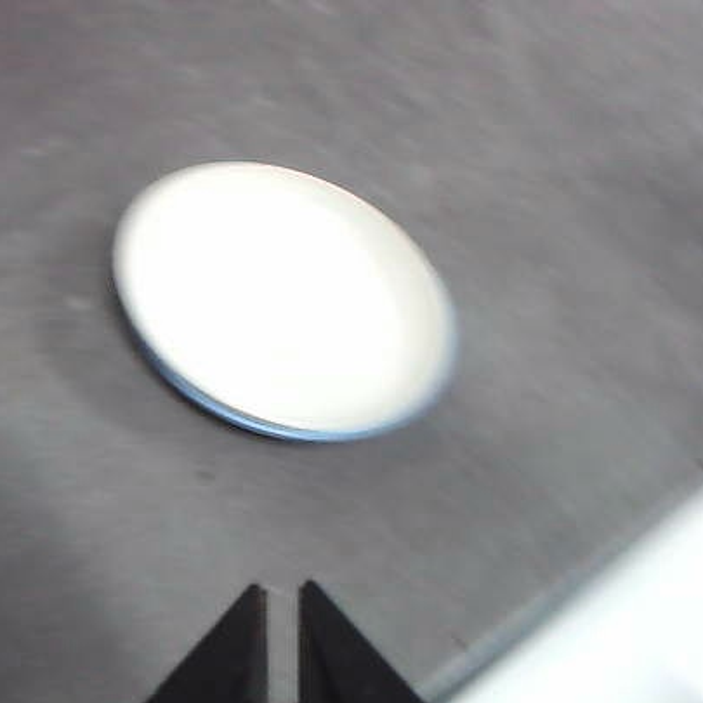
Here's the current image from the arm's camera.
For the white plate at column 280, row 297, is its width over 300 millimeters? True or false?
False.
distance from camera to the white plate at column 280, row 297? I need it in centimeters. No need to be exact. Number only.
50
